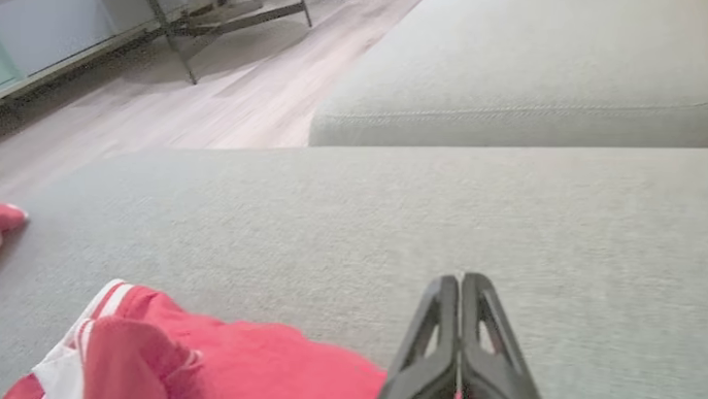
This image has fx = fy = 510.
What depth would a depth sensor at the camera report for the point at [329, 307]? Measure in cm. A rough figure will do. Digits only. 29
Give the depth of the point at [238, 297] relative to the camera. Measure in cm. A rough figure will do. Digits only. 33
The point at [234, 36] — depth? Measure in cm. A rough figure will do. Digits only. 288
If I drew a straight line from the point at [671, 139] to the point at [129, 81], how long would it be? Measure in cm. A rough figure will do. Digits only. 252
